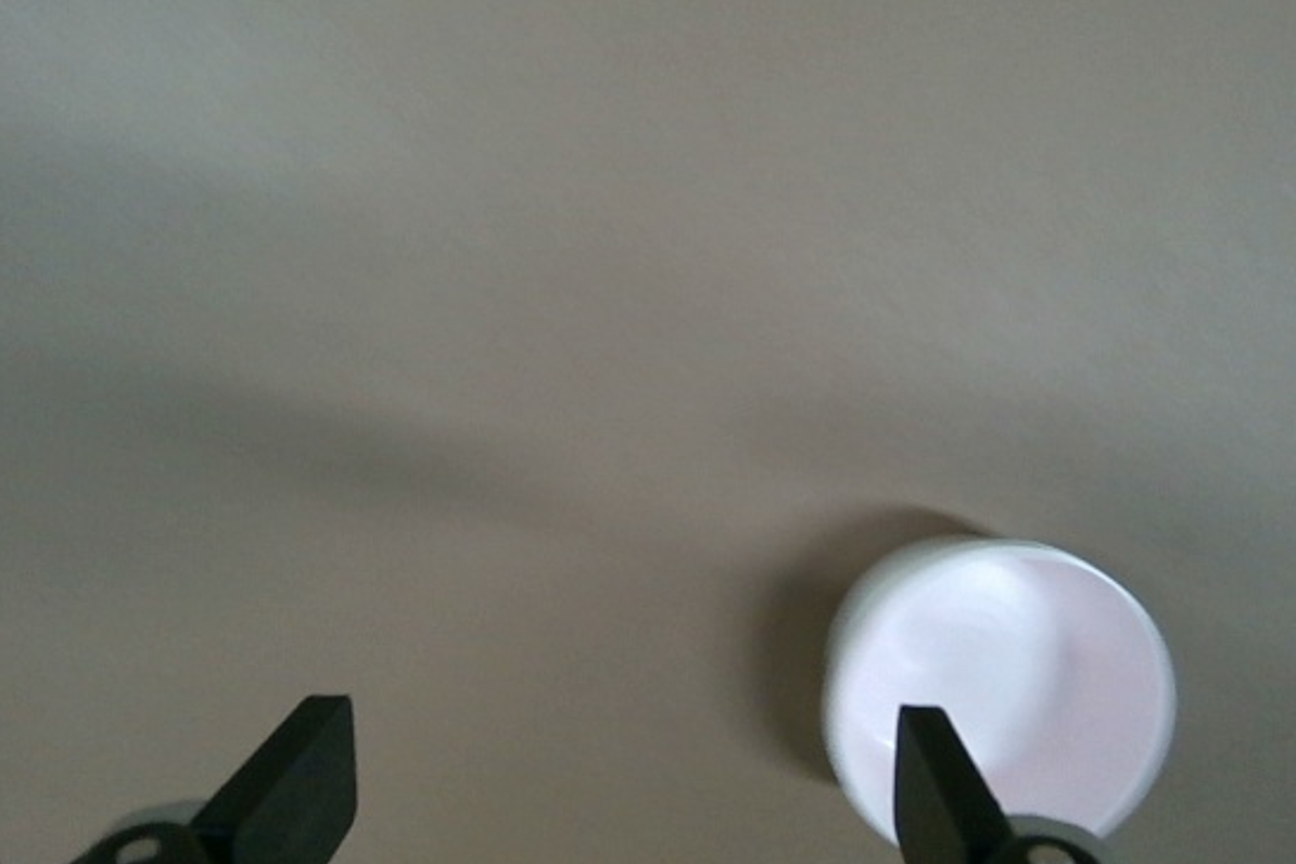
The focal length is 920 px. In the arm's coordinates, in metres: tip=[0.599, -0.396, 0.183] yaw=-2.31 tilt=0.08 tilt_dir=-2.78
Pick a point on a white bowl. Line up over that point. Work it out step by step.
White bowl: at (1005, 634)
Spot straight below the gripper: (622, 518)
Gap right in the picture ≈ 0.140 m
Gap up in the picture ≈ -0.045 m
Picture right, in the arm's axes = (cos(yaw), sin(yaw)) = (cos(-2.31), sin(-2.31)) = (-0.674, -0.739)
Picture up, in the arm's axes = (-sin(yaw), cos(yaw)) = (0.739, -0.674)
Move = gap right * picture right + gap up * picture up = 0.140 * (-0.674, -0.739) + (-0.045) * (0.739, -0.674) = (-0.128, -0.073) m
New position = tip + move = (0.599, -0.396) + (-0.128, -0.073) = (0.471, -0.469) m
Distance to move = sqrt((-0.128)^2 + (-0.073)^2) = 0.147 m
Already lined up (within 0.02 m)? 0.147 >= 0.02, so no
